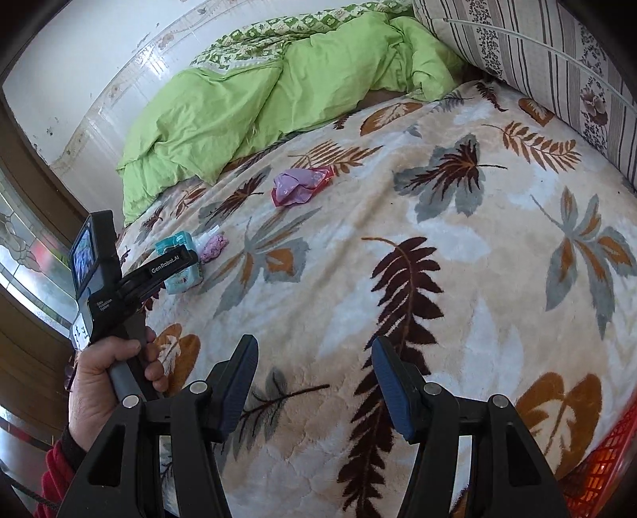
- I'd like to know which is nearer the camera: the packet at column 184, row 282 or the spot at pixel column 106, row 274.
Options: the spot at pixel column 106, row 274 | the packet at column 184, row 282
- the spot at pixel column 106, row 274
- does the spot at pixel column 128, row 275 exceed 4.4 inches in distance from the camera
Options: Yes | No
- Yes
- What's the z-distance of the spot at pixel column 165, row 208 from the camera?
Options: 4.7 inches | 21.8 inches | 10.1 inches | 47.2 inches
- 21.8 inches
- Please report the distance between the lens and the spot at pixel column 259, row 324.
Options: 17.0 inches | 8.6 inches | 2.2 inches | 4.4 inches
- 8.6 inches
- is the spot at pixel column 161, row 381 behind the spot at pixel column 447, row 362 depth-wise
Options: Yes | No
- Yes
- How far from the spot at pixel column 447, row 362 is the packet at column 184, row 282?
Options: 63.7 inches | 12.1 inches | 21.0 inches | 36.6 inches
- 12.1 inches
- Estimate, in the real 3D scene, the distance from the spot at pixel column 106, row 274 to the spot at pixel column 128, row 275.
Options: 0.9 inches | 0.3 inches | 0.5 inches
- 0.9 inches
